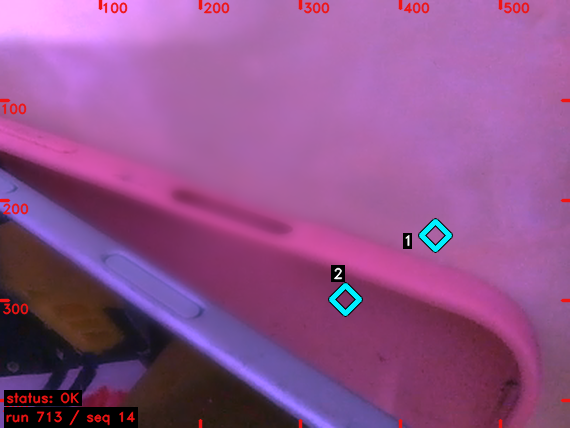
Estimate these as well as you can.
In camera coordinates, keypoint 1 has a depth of 9 cm.
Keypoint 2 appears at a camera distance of 9 cm.
